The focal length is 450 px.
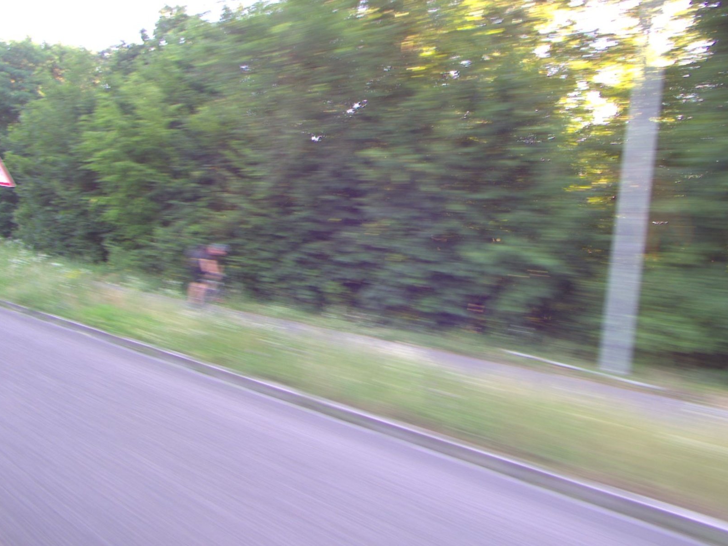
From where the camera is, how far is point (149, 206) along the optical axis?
1614 cm

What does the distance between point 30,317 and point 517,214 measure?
1039 centimetres

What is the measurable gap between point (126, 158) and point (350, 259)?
9632mm

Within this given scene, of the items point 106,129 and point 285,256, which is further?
point 106,129

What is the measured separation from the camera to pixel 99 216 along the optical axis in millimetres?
19300

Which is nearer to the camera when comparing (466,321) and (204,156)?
(466,321)

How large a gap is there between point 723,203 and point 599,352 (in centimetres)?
346

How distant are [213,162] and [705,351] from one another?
619 inches

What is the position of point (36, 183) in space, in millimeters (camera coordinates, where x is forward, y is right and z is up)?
(22628, -15769, 4132)

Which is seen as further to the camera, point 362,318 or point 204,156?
point 204,156

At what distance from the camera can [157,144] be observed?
16.7 m

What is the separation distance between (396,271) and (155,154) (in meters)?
11.0

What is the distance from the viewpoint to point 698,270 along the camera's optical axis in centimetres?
832

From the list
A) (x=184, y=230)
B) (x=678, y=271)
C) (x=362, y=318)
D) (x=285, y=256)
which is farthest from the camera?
(x=184, y=230)

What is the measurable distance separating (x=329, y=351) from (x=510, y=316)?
5.54 m

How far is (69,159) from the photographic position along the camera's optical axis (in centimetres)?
1884

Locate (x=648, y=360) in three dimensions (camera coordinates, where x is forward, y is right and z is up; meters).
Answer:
(10.12, 6.65, -1.95)

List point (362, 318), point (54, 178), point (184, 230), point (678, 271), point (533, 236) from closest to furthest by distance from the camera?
point (678, 271) < point (533, 236) < point (362, 318) < point (184, 230) < point (54, 178)

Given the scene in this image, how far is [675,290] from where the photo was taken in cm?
802

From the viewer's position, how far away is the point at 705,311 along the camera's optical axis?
25.1 ft

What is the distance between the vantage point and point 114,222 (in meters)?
16.1

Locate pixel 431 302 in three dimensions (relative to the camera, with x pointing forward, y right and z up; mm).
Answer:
(10681, 1632, -691)

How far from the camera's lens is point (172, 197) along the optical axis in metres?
16.2
